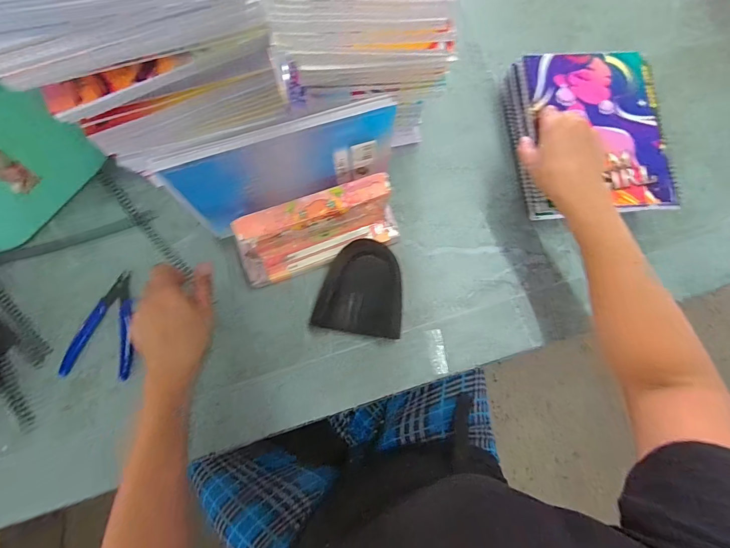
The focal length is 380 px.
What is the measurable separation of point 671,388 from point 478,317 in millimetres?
186

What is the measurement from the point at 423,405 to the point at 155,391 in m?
0.358

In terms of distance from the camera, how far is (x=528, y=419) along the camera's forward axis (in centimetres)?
128.2

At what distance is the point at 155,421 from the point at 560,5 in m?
0.762

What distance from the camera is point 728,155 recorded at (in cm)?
50.9

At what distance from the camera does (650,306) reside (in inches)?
13.55

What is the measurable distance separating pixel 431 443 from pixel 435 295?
23.1 cm

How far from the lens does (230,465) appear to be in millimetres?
580

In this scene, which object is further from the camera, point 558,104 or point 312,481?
point 312,481

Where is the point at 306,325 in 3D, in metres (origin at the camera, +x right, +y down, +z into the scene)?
(-0.070, 0.061, 0.444)

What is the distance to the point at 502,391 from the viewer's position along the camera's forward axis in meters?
1.276

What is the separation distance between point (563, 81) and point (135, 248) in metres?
0.560

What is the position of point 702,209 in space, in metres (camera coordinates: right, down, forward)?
(0.438, -0.084, 0.488)

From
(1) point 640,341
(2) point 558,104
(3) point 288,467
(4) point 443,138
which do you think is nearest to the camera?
(1) point 640,341

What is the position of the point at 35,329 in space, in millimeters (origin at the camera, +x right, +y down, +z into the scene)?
(-387, 65, 441)

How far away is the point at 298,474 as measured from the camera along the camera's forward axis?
1.807ft

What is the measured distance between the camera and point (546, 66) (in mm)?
452

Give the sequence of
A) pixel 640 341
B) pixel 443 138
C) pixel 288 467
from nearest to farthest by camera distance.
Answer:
pixel 640 341
pixel 443 138
pixel 288 467

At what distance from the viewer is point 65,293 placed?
46.1 centimetres

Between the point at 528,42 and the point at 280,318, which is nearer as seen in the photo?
the point at 280,318

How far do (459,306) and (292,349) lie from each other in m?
0.205

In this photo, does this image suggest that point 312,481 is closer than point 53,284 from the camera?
No

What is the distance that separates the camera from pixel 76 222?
0.475m
